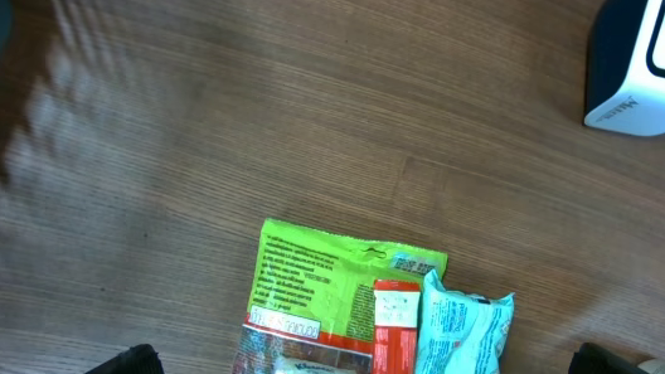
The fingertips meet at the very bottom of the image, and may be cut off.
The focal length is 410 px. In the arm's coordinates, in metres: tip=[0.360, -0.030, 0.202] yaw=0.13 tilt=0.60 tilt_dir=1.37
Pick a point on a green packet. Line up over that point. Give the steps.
Green packet: at (319, 267)
Where the gripper would land: (307, 301)
Gap right in the picture ≈ 0.008 m
Gap up in the picture ≈ 0.023 m
Picture right, in the arm's axes = (cos(yaw), sin(yaw)) = (cos(0.13), sin(0.13)) = (0.992, 0.130)
Picture up, in the arm's axes = (-sin(yaw), cos(yaw)) = (-0.130, 0.992)
Move = gap right × picture right + gap up × picture up = 0.008 × (0.992, 0.130) + 0.023 × (-0.130, 0.992) = (0.005, 0.024) m
Goal = tip + move = (0.360, -0.030) + (0.005, 0.024) = (0.365, -0.006) m
Distance to move = √(0.005² + 0.024²) = 0.025 m
Lined up before moving (within 0.02 m)? 0.025 ≥ 0.02, so no
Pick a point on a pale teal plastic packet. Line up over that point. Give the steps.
Pale teal plastic packet: at (464, 320)
Where the gripper would land: (307, 301)
Gap right in the picture ≈ 0.109 m
Gap up in the picture ≈ -0.013 m
Picture right, in the arm's axes = (cos(yaw), sin(yaw)) = (cos(0.13), sin(0.13)) = (0.992, 0.130)
Picture up, in the arm's axes = (-sin(yaw), cos(yaw)) = (-0.130, 0.992)
Move = gap right × picture right + gap up × picture up = 0.109 × (0.992, 0.130) + (-0.013) × (-0.130, 0.992) = (0.110, 0.001) m
Goal = tip + move = (0.360, -0.030) + (0.110, 0.001) = (0.470, -0.029) m
Distance to move = √(0.110² + 0.001²) = 0.110 m
Lined up before moving (within 0.02 m)? 0.110 ≥ 0.02, so no
